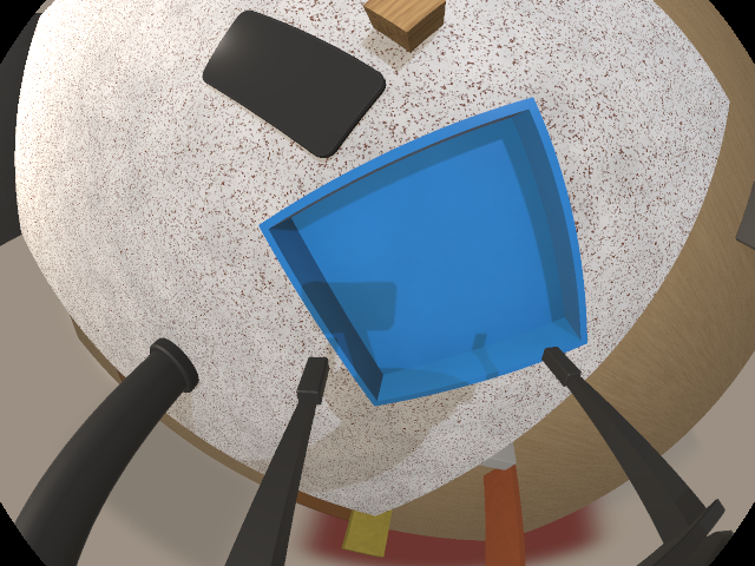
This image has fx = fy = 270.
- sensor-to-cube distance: 94 mm
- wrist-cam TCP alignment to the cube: 13 mm to the left, 167 mm up
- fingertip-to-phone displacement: 83 mm to the left, 146 mm up, 84 mm forward
